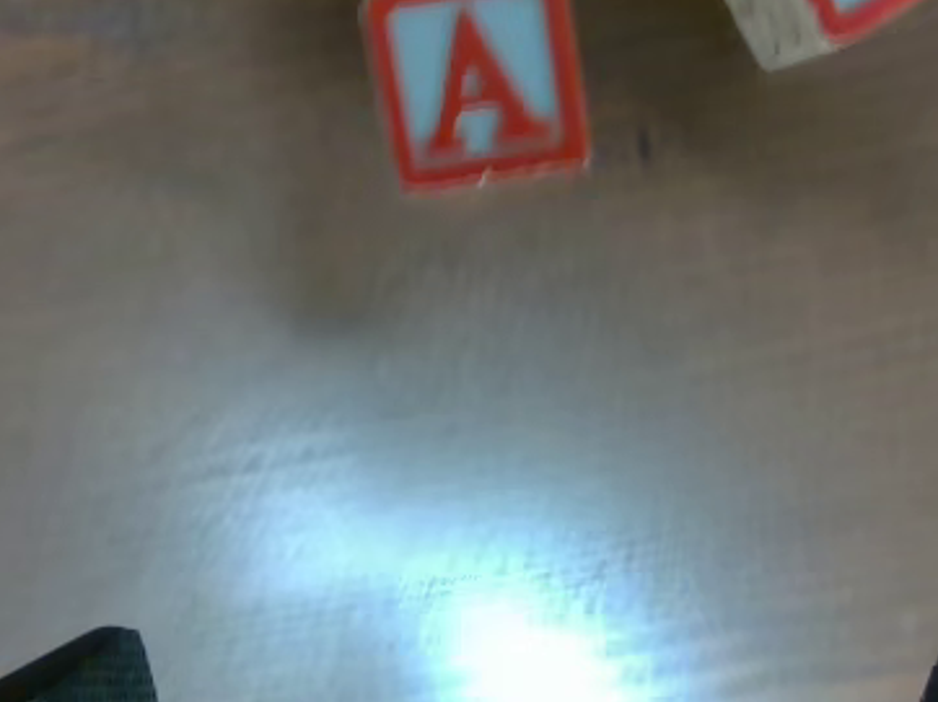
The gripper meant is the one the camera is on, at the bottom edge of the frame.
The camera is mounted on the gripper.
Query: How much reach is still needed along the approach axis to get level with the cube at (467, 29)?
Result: approximately 60 mm
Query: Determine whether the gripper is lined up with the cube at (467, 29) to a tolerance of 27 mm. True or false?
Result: false
